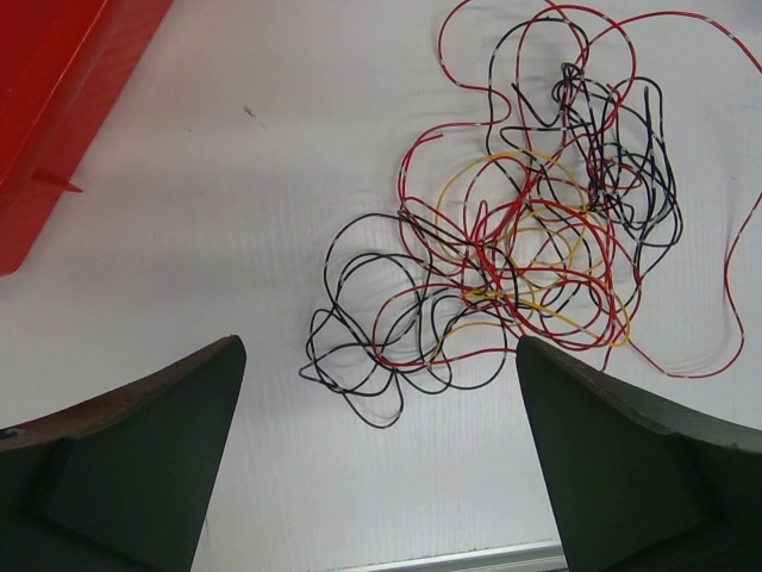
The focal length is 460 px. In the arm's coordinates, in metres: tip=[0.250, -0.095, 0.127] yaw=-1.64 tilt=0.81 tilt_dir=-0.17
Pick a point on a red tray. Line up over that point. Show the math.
Red tray: pixel (69, 53)
Where the gripper would land: (343, 314)
Gap right in the image ≈ -0.103 m
Gap up in the image ≈ 0.107 m
Image right, in the arm's axes = (cos(yaw), sin(yaw)) = (cos(-1.64), sin(-1.64)) = (-0.069, -0.998)
Image up, in the arm's axes = (-sin(yaw), cos(yaw)) = (0.998, -0.069)
Move = gap right × image right + gap up × image up = -0.103 × (-0.069, -0.998) + 0.107 × (0.998, -0.069) = (0.114, 0.095) m
New position = tip + move = (0.250, -0.095) + (0.114, 0.095) = (0.364, 0.000) m
Distance to move = √(0.114² + 0.095²) = 0.148 m
Lined up already (within 0.02 m)? 0.148 ≥ 0.02, so no
